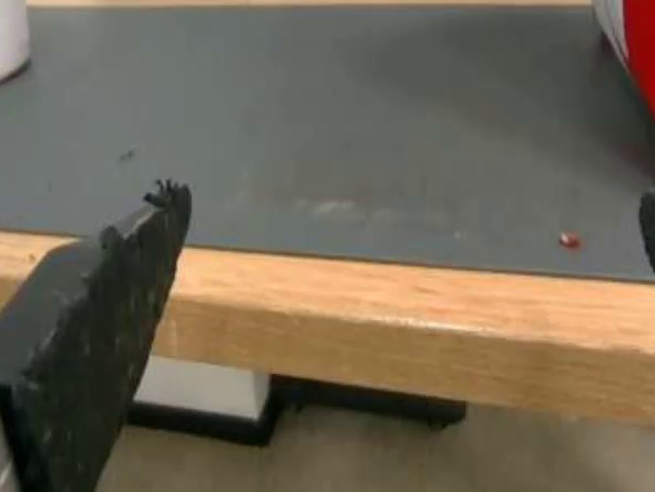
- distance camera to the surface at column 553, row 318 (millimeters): 206
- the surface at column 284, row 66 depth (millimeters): 442
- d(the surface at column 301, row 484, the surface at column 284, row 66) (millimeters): 847
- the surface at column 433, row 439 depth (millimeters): 1183
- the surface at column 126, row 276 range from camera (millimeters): 103
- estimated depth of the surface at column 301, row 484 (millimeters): 1144
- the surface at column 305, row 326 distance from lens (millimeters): 230
